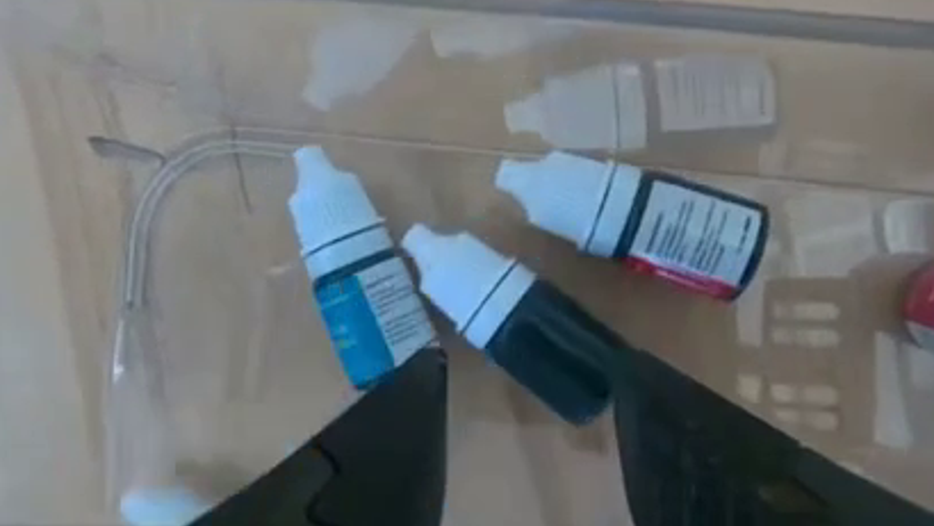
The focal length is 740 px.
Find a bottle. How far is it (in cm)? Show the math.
Location: (652, 219)
Edge pixels: (496, 174), (759, 257)
Size in the image = √((759 − 496)² + (257 − 174)²) = 276 px
True size ≈ 5.0 cm
Depth = focal length × true size / size in the image = 740 × 5.0 / 276 = 13.4 cm
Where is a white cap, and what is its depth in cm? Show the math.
Location: (333, 210)
Edge pixels: (290, 206), (355, 179)
Size in the image = √((355 − 290)² + (206 − 179)²) = 70 px
True size ≈ 1.4 cm
Depth = focal length × true size / size in the image = 740 × 1.4 / 70 = 14.8 cm
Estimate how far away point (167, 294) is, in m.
0.164
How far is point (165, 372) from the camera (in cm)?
16.5
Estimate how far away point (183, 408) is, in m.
0.164
